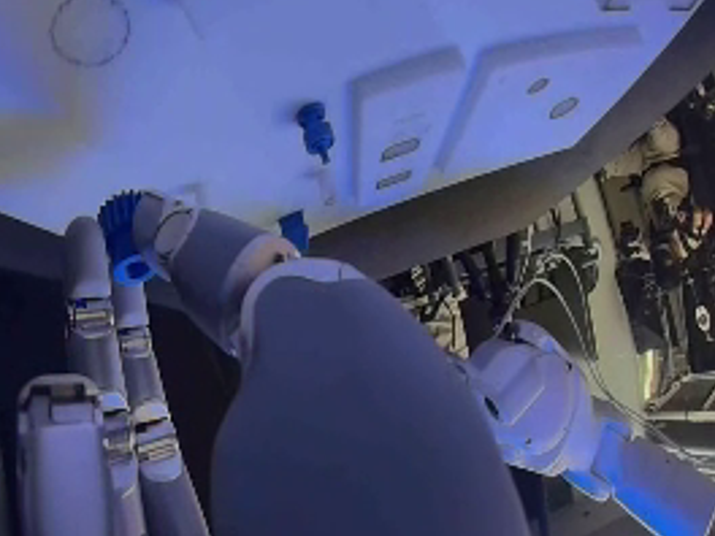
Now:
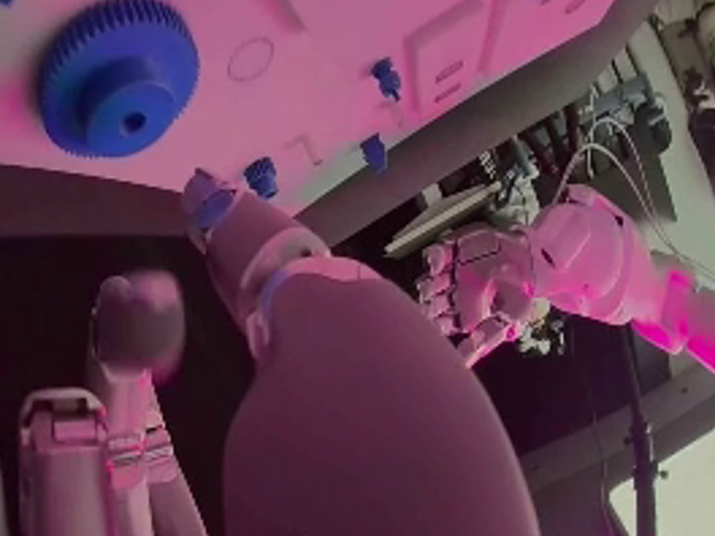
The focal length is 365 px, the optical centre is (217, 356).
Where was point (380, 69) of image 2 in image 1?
[307, 114]
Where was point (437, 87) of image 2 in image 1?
[382, 168]
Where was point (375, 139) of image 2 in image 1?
[297, 217]
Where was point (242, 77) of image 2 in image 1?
[83, 61]
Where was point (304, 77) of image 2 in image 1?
[191, 91]
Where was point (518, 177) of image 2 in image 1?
[447, 295]
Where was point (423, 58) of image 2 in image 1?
[370, 115]
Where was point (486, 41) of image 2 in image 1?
[452, 123]
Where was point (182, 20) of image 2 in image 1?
out of view
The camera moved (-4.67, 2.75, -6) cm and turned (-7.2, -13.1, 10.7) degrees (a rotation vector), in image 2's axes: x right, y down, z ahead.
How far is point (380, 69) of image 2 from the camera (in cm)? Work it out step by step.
In image 1: (307, 114)
Lens distortion: too large to triangulate
Depth ≈ 18.5 cm
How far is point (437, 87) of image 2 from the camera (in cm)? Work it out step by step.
In image 1: (382, 168)
Lens distortion: too large to triangulate
Depth ≈ 22.1 cm
